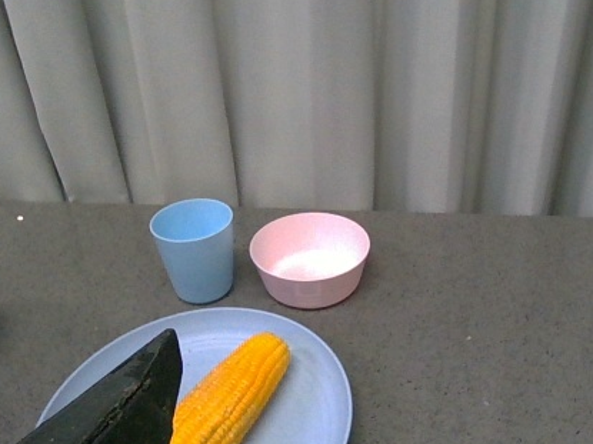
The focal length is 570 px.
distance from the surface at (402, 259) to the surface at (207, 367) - 24.3 cm.
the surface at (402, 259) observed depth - 61.7 cm.
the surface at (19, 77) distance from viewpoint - 69.6 cm.
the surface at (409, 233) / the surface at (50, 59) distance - 44.4 cm.
